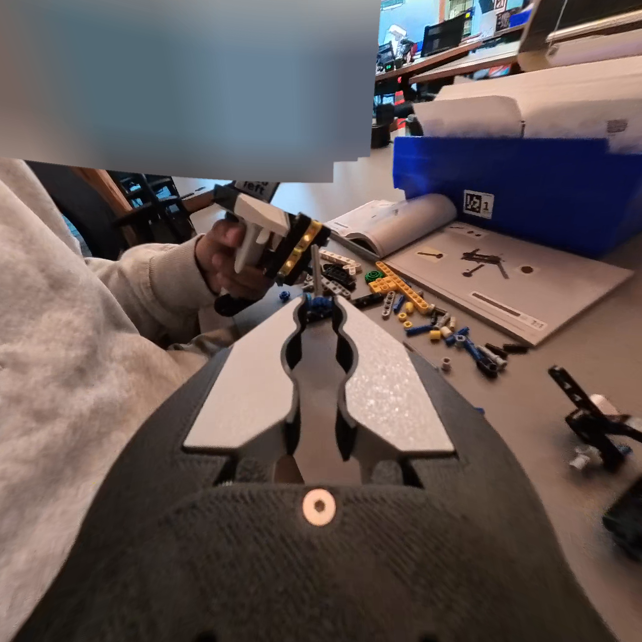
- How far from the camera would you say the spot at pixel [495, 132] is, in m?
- Approximately 0.273 metres
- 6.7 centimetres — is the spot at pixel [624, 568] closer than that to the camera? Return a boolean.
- False
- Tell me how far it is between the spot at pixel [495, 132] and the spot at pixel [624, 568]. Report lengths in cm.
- Approximately 34.0 centimetres
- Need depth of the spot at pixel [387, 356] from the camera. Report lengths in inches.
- Approximately 3.6 inches
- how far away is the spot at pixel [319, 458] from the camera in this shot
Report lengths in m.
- Approximately 0.185 metres
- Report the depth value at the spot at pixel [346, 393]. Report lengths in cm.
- Approximately 7.8 centimetres
